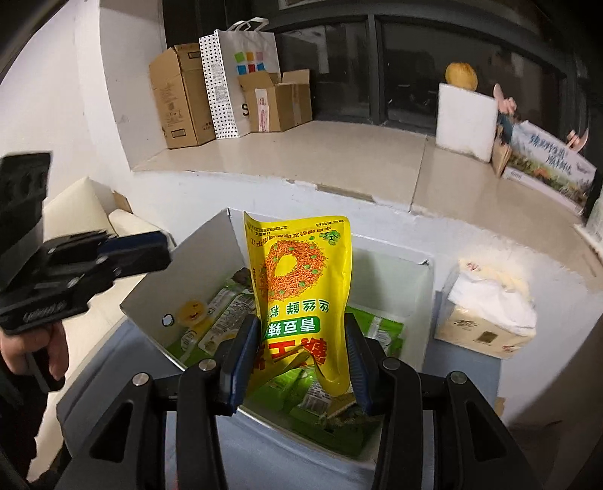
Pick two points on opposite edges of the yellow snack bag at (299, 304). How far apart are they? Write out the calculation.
Actual size ≈ 4.8 cm
Edge pixels: (256, 304), (345, 305)
Apparent size = √((345 − 256)² + (305 − 304)²) = 89 px
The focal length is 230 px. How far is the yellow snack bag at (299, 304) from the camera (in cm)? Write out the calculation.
Depth = focal length × actual size ÷ apparent size = 230 × 4.8 ÷ 89 = 12.4 cm
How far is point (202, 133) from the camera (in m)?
0.648
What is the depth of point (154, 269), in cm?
13.8
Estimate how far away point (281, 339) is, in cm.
10.7
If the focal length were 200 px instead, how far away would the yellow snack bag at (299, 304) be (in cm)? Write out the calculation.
Depth = focal length × actual size ÷ apparent size = 200 × 4.8 ÷ 89 = 10.8 cm
